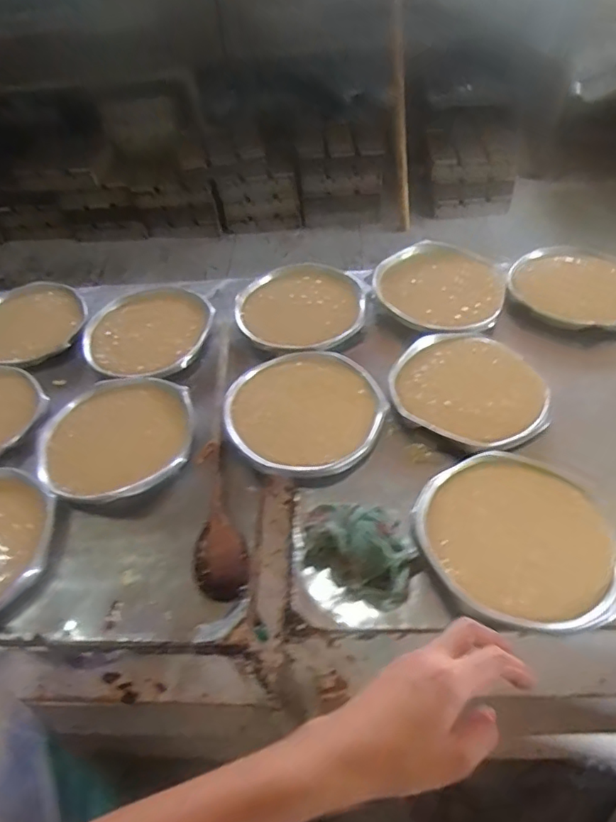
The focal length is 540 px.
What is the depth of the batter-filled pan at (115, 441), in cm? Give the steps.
Edge pixels: (37, 442), (192, 442)
Physical span ≈ 20.4 cm
Span in the image = 192 − 37 = 155 px
Distance = focal length × physical span ÷ span in the image = 540 × 20.4 ÷ 155 = 71.1 cm
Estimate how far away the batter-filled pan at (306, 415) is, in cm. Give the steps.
Edge pixels: (222, 409), (388, 409)
Physical span ≈ 21.4 cm
Span in the image = 388 − 222 = 166 px
Distance = focal length × physical span ÷ span in the image = 540 × 21.4 ÷ 166 = 69.6 cm
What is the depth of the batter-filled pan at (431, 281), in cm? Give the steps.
Edge pixels: (372, 286), (506, 286)
Physical span ≈ 21.1 cm
Span in the image = 506 − 372 = 134 px
Distance = focal length × physical span ÷ span in the image = 540 × 21.1 ÷ 134 = 85.0 cm
